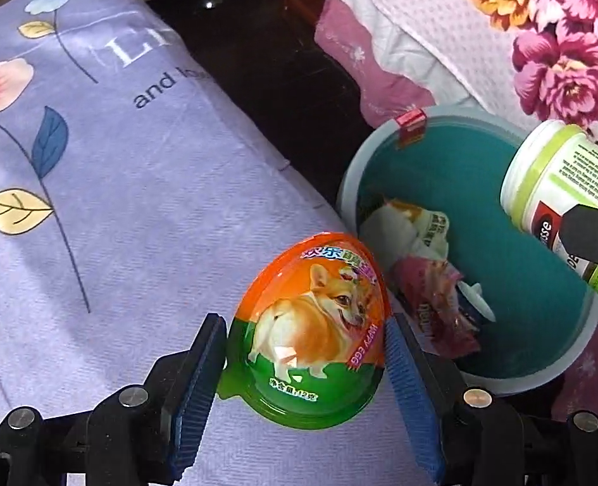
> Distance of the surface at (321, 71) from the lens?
Approx. 917 mm.
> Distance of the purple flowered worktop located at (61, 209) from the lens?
Approx. 187 mm.
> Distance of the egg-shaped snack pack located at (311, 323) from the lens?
Approx. 107 mm.
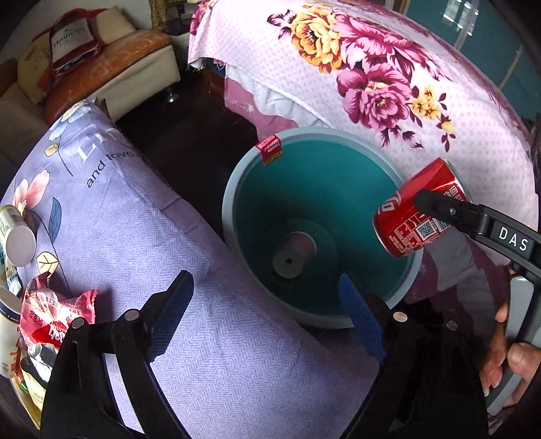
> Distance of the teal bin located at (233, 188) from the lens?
Approx. 209 mm.
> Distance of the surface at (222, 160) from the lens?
Approx. 794 mm.
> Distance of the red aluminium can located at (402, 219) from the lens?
Approx. 147 mm.
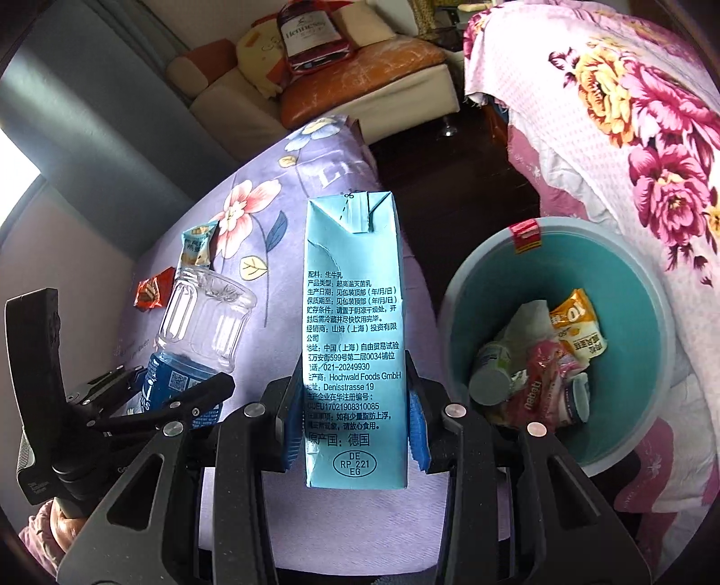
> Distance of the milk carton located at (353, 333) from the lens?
Approx. 100 mm.
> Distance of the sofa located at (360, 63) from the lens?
Approx. 773 mm.
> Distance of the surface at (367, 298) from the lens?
Approx. 103 mm.
